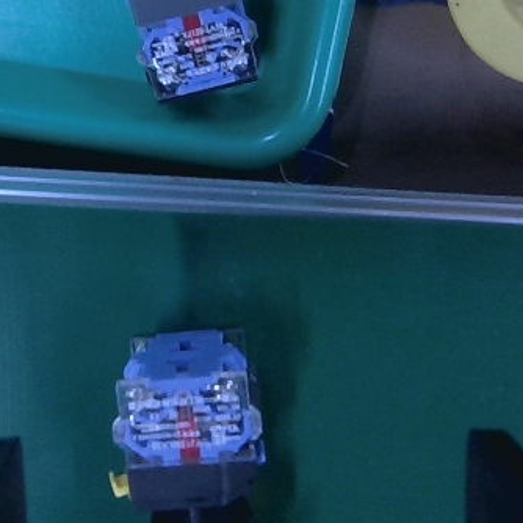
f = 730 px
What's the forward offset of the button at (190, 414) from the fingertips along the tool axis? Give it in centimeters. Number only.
2.2
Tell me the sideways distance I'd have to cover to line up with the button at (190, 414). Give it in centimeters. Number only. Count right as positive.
-1.1
